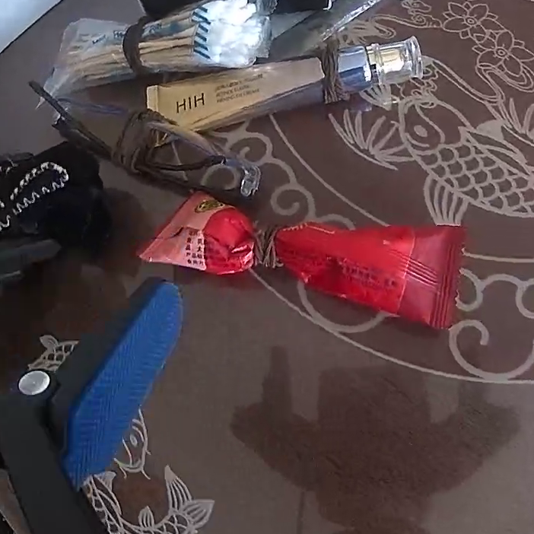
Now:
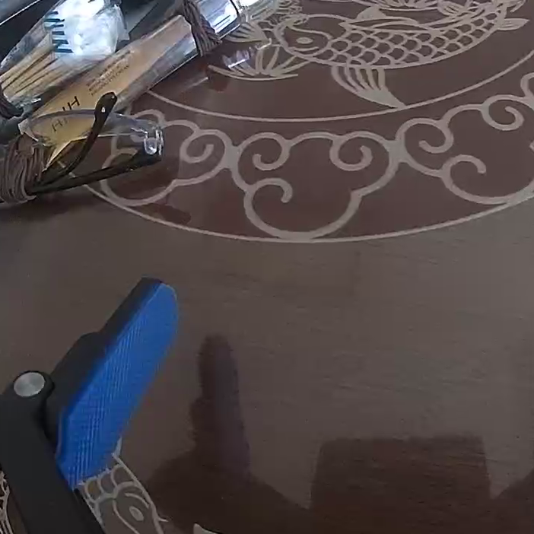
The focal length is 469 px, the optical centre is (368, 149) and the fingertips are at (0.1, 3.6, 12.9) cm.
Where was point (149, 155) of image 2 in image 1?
[243, 195]
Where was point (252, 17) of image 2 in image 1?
[387, 80]
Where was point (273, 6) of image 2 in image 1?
[412, 74]
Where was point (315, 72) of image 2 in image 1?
[412, 174]
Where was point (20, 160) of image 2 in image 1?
[139, 134]
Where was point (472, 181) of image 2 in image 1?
[471, 348]
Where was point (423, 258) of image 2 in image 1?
[395, 392]
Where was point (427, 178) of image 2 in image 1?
[440, 327]
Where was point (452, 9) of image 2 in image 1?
out of view
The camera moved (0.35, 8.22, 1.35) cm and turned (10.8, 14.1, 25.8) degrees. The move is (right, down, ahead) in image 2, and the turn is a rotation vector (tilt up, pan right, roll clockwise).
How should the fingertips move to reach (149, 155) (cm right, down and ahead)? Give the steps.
In image 1: (243, 195)
Lens distortion: noticeable, but triangulation still works here
Corrected for the turn = (243, 195) rotated by (-10.8, -14.1, -25.8) degrees = (162, 380)
Disparity in y = 380 - 155 = 225 px
Pixels from centre = 380 - 149 = 231 px
Depth = (focal length * move down - pixels from centre * move ahead) / disparity = (469 * 8.22 - 231 * 1.35) / 225 = (3855.18 - 311.85) / 225 = 3543.33 / 225 = 15.7 cm
Right of the camera ~ -7.9 cm
Down from the camera ~ 0.2 cm
From the fingertips = (right, down, depth) - fingertips = (-7.9, 0.2, 15.7) - (0.1, 3.6, 12.9) = (-8.0, -3.4, 2.8) cm
If I closed now, would that point be between the fingertips? no
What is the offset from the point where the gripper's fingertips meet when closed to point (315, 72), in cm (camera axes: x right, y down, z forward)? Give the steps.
In image 1: (412, 174)
Lens distortion: small
Corrected for the turn = (412, 174) rotated by (-10.8, -14.1, -25.8) degrees = (326, 266)
Disparity in y = 266 - 72 = 194 px
Pixels from centre = 266 - 149 = 117 px
Depth = (focal length * move down - pixels from centre * move ahead) / disparity = (469 * 8.22 - 117 * 1.35) / 194 = (3855.18 - 157.95) / 194 = 3697.23 / 194 = 19.1 cm
Right of the camera = (x - centre x) * depth / focal length = (315 - 368) * 19.1 / 469 = -2.2 cm
Down from the camera = (y - centre y) * depth / focal length = (72 - 149) * 19.1 / 469 = -3.1 cm
From the fingertips = (right, down, depth) - fingertips = (-2.2, -3.1, 19.1) - (0.1, 3.6, 12.9) = (-2.3, -6.7, 6.2) cm
If I closed now, would that point be between the fingertips? no
